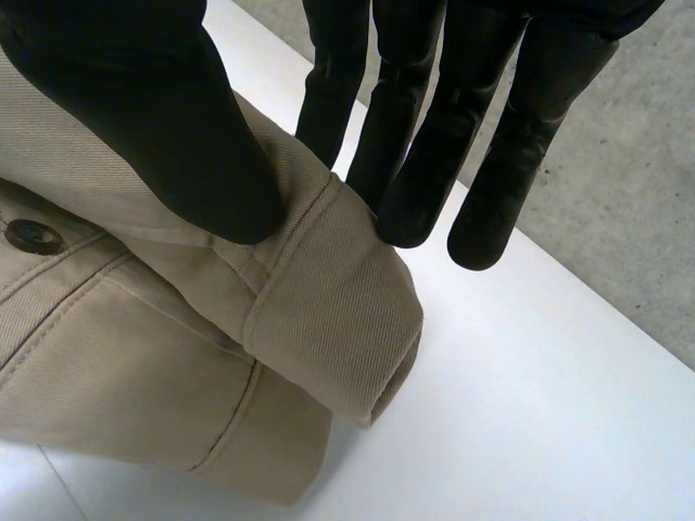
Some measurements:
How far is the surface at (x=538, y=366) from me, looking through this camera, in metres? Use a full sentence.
The estimated depth of the surface at (x=538, y=366) from the camera is 0.404 metres.
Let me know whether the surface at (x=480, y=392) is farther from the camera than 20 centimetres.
yep
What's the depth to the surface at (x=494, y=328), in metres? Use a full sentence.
The distance from the camera to the surface at (x=494, y=328) is 0.421 metres.
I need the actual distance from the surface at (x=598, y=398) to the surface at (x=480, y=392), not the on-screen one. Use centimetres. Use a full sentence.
The vector from the surface at (x=598, y=398) to the surface at (x=480, y=392) has a length of 12.5 centimetres.
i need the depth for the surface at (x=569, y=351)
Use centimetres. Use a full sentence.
The surface at (x=569, y=351) lies at roughly 43.1 centimetres from the camera.
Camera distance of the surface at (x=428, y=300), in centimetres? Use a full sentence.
The range from the camera to the surface at (x=428, y=300) is 41.5 centimetres.
